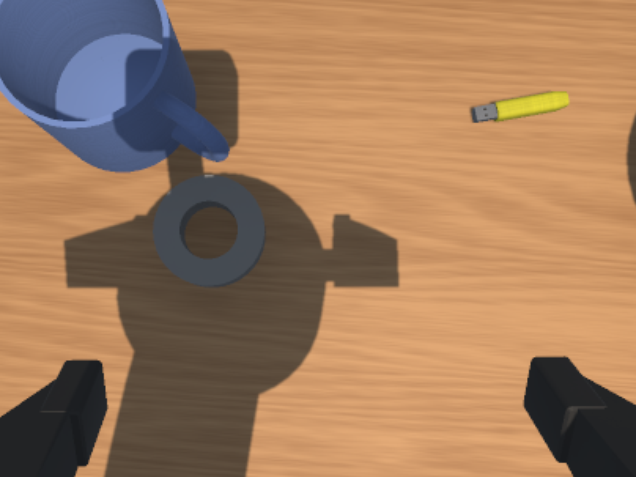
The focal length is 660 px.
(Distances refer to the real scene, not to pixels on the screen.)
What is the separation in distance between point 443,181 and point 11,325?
260 millimetres

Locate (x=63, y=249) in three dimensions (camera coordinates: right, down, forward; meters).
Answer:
(-0.146, 0.006, 0.371)

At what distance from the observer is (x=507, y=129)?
1.284 ft

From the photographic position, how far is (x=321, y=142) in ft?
1.265

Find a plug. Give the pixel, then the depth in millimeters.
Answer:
(521, 107), 382 millimeters

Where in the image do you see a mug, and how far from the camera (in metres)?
[96, 62], 0.381 metres

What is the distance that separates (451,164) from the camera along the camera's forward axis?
0.387 metres

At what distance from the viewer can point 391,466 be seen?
364 millimetres

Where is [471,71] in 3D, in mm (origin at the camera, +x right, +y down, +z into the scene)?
(89, -97, 395)

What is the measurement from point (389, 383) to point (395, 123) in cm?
14.8

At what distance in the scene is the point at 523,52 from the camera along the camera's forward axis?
15.65 inches

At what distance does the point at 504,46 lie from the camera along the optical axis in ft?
1.305

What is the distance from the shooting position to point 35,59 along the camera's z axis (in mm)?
344

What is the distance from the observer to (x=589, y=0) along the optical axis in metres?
0.403
